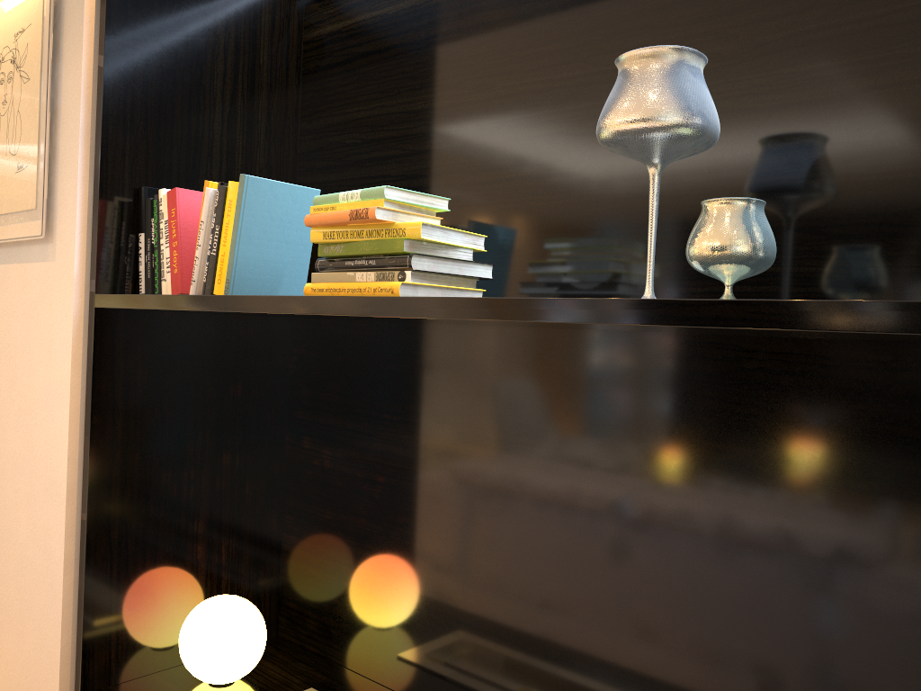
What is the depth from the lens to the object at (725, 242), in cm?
113.3
